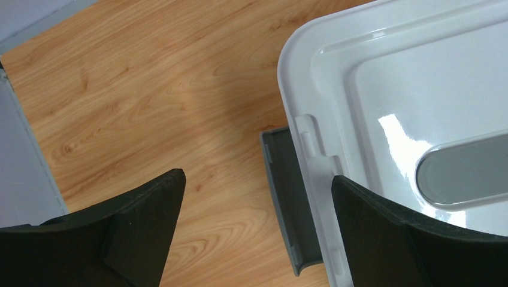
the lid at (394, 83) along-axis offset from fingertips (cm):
3.8
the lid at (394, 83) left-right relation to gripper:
right
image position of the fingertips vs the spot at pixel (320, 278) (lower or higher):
higher
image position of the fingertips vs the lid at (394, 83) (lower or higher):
lower
